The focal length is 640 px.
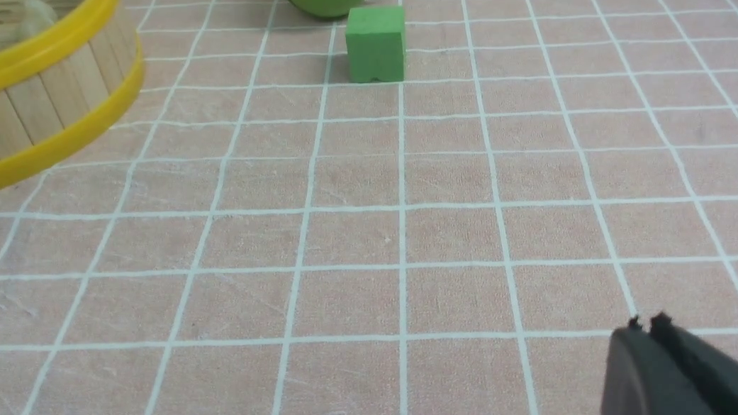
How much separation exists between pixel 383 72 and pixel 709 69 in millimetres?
208

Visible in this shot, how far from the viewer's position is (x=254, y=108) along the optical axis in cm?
40.4

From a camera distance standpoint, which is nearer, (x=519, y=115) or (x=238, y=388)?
(x=238, y=388)

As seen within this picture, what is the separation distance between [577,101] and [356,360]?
0.223 meters

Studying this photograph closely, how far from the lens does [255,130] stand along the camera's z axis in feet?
1.268

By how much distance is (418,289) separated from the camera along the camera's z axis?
0.951 feet

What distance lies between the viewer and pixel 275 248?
12.34 inches

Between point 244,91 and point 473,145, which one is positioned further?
point 244,91

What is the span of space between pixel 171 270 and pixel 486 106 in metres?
0.206

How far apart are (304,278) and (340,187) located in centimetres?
6.5

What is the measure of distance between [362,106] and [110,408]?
22.5 centimetres

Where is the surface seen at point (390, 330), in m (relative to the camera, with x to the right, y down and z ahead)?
(0.009, 0.053, 0.274)

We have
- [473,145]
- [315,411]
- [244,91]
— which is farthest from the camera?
[244,91]

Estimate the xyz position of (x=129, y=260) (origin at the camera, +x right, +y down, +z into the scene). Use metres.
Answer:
(-0.115, 0.026, 0.313)

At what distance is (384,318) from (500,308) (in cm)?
5.1

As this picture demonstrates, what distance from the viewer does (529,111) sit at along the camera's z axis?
38.6 cm

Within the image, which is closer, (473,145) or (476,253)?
(476,253)

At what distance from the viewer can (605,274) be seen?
289mm

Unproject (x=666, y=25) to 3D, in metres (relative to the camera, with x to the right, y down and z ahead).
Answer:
(0.210, -0.128, 0.451)

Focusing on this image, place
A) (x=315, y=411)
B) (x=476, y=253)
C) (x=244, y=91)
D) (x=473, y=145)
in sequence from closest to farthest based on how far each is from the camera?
(x=315, y=411)
(x=476, y=253)
(x=473, y=145)
(x=244, y=91)

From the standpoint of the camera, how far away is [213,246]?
31.7 centimetres

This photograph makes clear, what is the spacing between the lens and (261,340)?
0.274m

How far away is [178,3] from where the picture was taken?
52.1 centimetres
